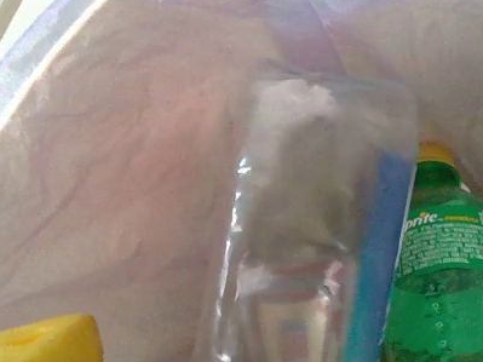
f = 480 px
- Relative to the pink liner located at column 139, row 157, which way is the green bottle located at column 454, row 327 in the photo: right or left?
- Right.
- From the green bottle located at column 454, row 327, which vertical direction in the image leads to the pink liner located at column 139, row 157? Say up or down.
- Up.
